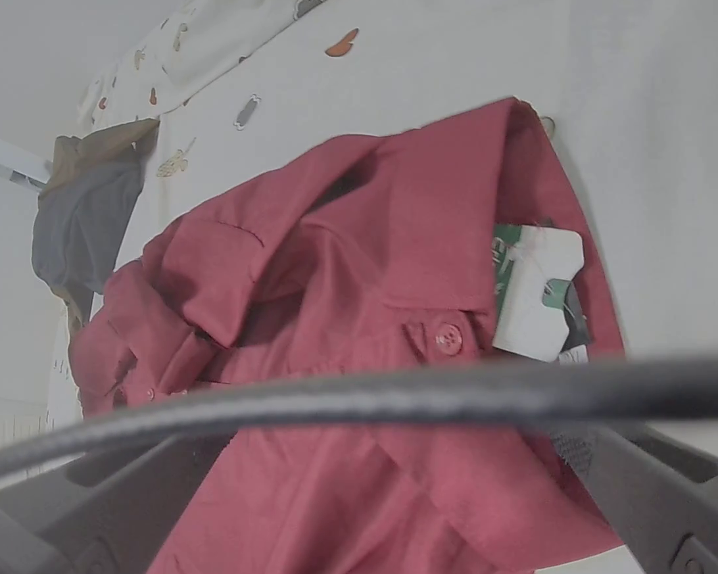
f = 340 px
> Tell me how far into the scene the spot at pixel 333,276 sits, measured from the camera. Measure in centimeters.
17
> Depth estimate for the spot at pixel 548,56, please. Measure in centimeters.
14
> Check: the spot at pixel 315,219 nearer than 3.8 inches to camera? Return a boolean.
False
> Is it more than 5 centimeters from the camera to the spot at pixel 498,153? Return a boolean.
True
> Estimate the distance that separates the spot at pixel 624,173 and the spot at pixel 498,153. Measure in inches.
2
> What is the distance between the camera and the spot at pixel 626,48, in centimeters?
11
